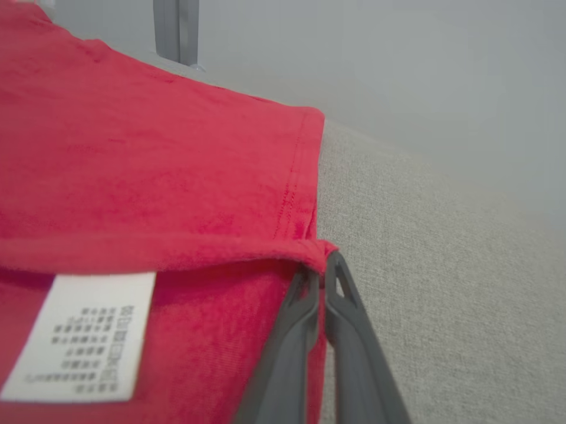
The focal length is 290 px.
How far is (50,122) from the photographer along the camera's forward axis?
14.7 cm

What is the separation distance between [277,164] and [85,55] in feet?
0.473

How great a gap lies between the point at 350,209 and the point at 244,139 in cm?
7.9

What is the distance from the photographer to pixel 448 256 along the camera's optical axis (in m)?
0.182

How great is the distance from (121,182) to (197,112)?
0.261ft

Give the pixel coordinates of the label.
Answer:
[81, 335]

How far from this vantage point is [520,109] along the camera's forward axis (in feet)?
1.438

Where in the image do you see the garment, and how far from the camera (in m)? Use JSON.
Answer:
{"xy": [117, 176], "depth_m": 0.132}

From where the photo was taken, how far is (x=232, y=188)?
0.485ft

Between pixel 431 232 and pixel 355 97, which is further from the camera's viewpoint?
pixel 355 97

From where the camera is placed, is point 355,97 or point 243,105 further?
point 355,97

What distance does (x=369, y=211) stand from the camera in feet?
0.621

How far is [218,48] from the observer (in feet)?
1.715

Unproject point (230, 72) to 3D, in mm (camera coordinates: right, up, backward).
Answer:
(-95, 254, -545)

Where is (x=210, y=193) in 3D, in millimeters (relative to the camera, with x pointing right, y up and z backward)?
(-34, 9, -141)

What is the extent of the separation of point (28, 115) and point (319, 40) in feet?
1.417

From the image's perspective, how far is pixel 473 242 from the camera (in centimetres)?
20.1

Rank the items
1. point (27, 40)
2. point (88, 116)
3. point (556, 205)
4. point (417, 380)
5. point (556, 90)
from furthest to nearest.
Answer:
point (556, 205)
point (556, 90)
point (27, 40)
point (88, 116)
point (417, 380)

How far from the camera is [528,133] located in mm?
459
